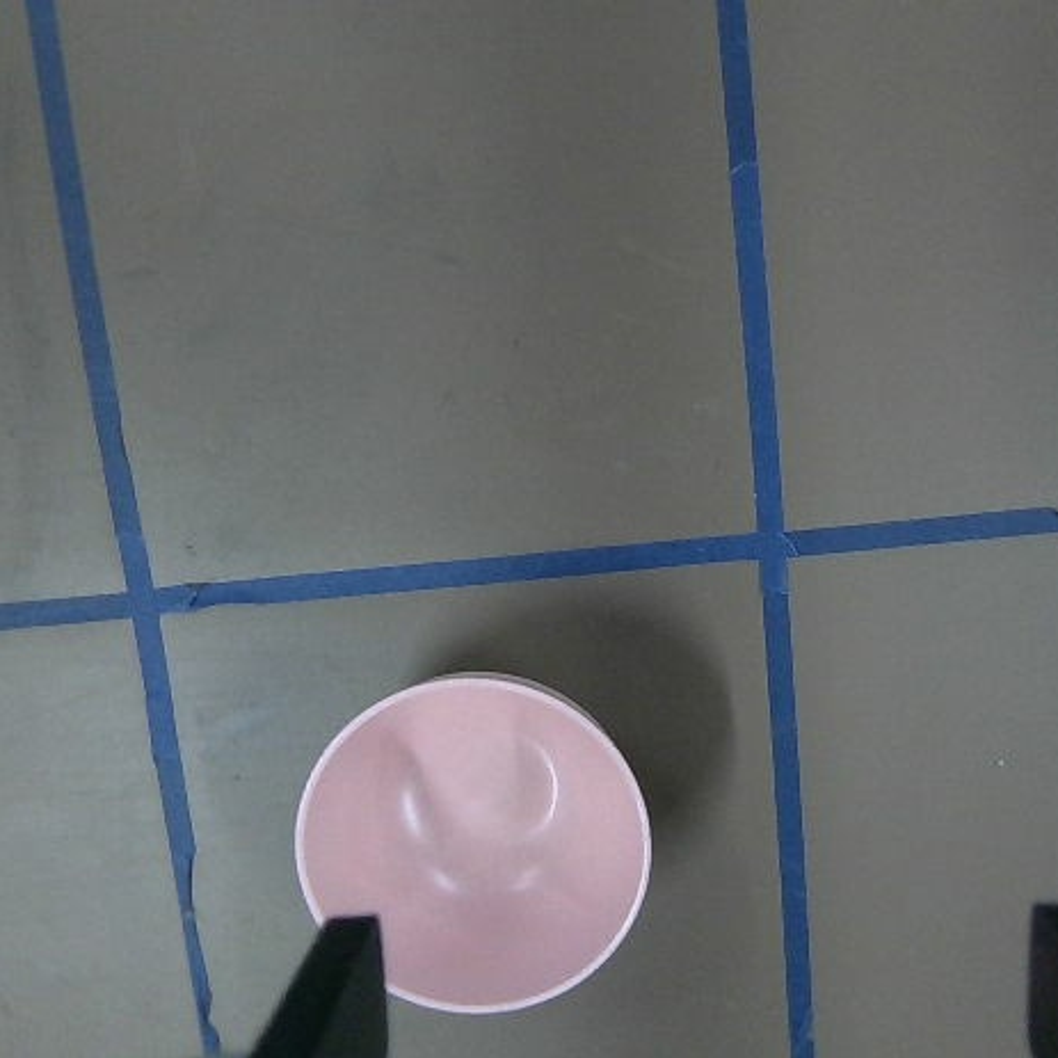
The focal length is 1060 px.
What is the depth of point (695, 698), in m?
0.403
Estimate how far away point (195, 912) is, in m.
0.418
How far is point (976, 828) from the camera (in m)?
0.412
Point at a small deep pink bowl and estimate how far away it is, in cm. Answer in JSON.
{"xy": [471, 812], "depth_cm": 40.7}
